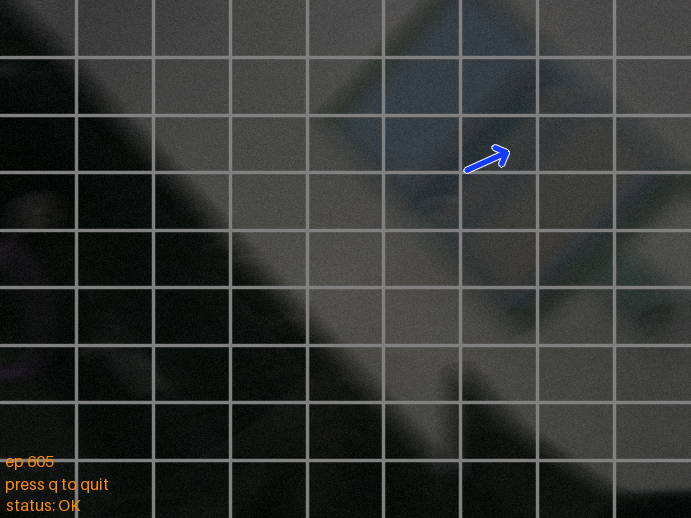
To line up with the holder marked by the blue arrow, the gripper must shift right.
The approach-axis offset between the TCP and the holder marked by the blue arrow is 16.4 cm.
